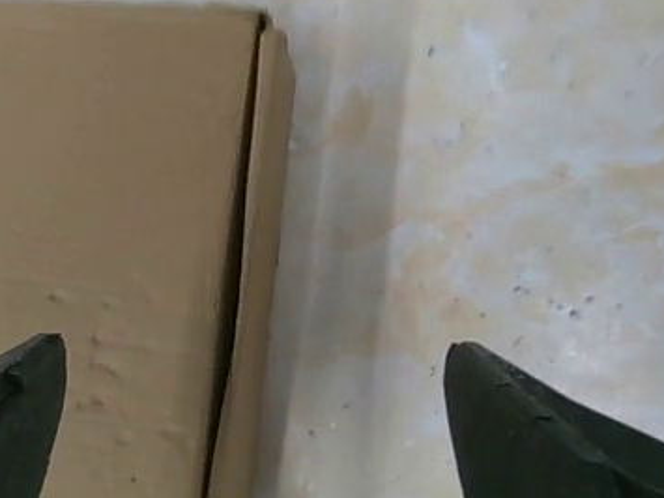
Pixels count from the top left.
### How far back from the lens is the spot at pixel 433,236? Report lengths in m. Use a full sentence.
The distance between the camera and the spot at pixel 433,236 comes out to 0.28 metres.

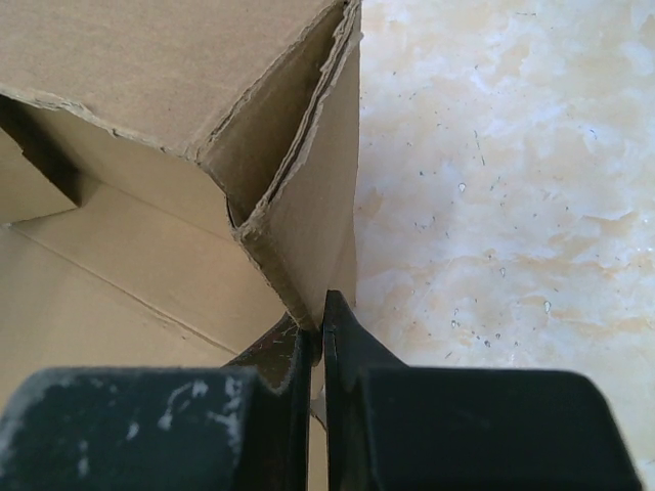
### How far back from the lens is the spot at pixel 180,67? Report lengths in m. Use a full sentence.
The distance between the camera and the spot at pixel 180,67 comes out to 0.09 metres.

